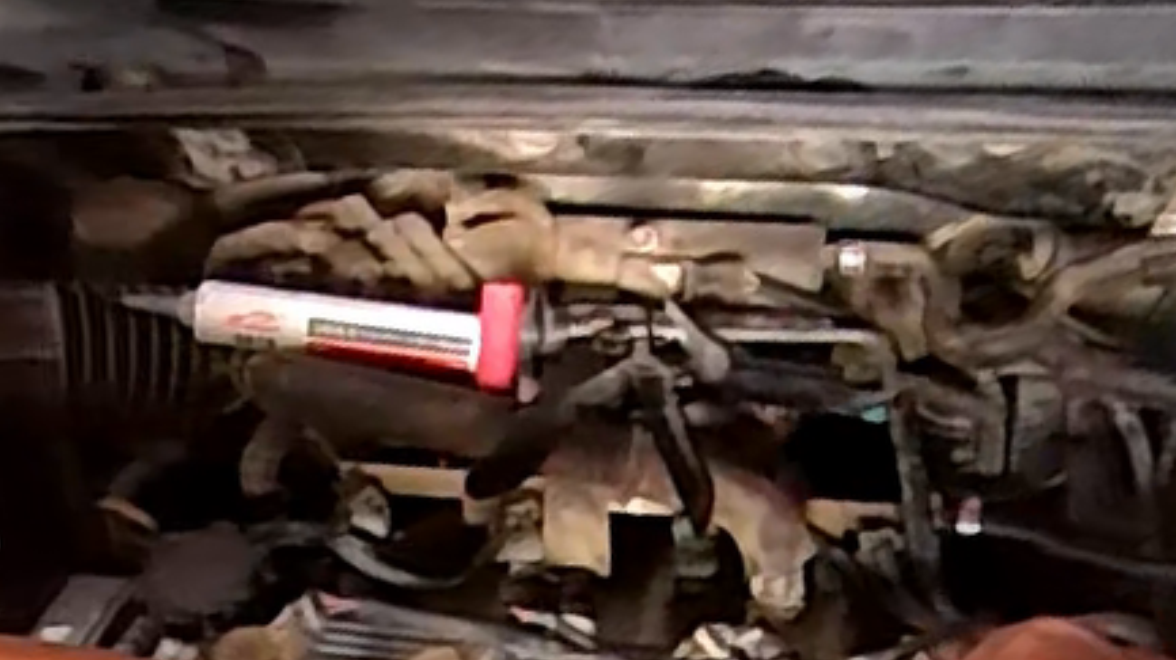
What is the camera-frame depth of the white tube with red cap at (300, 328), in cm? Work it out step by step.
Opposite edges: (121, 304), (527, 309)
Real span across the line of sight: about 20.0 cm
Span in pixels = sqrt((527 - 121)^2 + (309 - 304)^2) = 406 px
Focal length: about 1560 px
Depth = focal length * real span / span in pixels = 1560 * 20.0 / 406 = 76.8 cm
